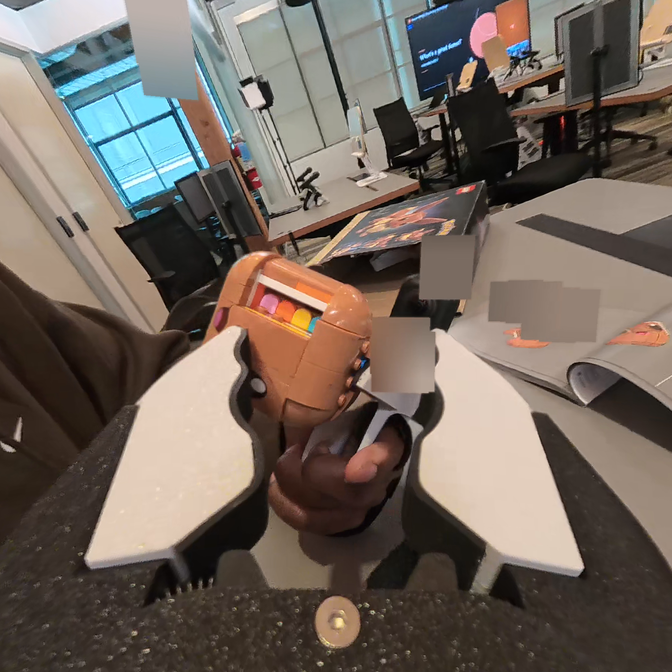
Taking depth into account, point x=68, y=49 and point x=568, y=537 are five hundred eight centimetres apart.
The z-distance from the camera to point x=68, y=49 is three hundred sixty-five centimetres.
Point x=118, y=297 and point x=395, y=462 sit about three hundred forty-one centimetres from each other.
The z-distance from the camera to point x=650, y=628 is five centimetres.
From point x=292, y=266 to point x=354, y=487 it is twelve centimetres.
